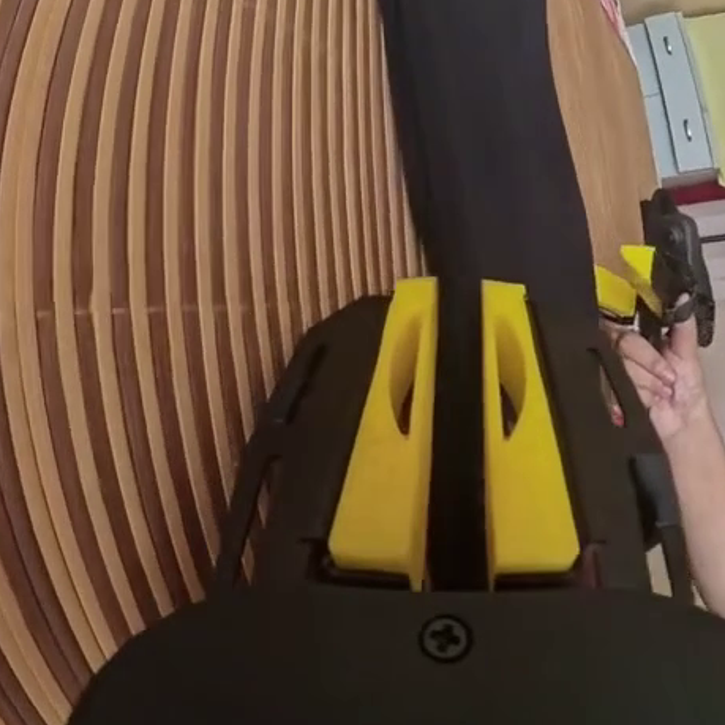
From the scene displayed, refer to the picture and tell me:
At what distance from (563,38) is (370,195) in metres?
0.500

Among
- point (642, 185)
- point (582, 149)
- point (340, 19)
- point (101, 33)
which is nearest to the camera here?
point (101, 33)

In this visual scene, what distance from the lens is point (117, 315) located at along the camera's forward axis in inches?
4.24

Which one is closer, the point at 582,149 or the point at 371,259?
the point at 371,259

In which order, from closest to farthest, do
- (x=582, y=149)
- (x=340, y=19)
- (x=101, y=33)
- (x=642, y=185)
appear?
(x=101, y=33) → (x=340, y=19) → (x=582, y=149) → (x=642, y=185)

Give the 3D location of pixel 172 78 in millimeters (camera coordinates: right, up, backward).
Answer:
(-61, 80, -111)

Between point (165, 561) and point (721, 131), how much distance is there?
8.226 ft

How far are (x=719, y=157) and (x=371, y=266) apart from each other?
7.600 ft

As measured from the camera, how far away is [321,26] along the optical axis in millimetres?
152

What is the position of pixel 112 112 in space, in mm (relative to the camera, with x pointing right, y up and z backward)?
(-71, 62, -101)

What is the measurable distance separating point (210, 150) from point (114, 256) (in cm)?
4.4

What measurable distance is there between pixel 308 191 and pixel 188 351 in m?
0.071

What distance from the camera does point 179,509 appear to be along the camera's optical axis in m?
0.119

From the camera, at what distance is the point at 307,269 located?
153 millimetres

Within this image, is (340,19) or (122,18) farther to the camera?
(340,19)

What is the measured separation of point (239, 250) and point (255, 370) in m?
0.037

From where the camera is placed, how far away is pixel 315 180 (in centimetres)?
15.5

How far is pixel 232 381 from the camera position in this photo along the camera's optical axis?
13.3cm

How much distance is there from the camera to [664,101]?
5.049 feet

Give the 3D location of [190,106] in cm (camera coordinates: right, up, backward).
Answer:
(-5.6, 7.3, -11.7)

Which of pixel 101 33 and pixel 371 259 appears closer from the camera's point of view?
pixel 101 33

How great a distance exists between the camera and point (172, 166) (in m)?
0.116

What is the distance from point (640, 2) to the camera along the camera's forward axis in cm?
142.0
